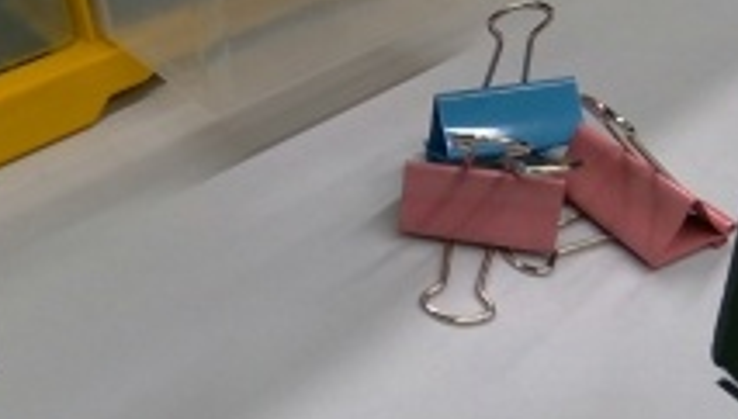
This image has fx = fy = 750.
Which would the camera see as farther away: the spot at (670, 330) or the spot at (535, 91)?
spot at (535, 91)
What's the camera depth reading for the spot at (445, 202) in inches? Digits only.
8.1
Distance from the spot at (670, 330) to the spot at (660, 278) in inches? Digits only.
0.7
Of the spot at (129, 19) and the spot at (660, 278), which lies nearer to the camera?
spot at (660, 278)
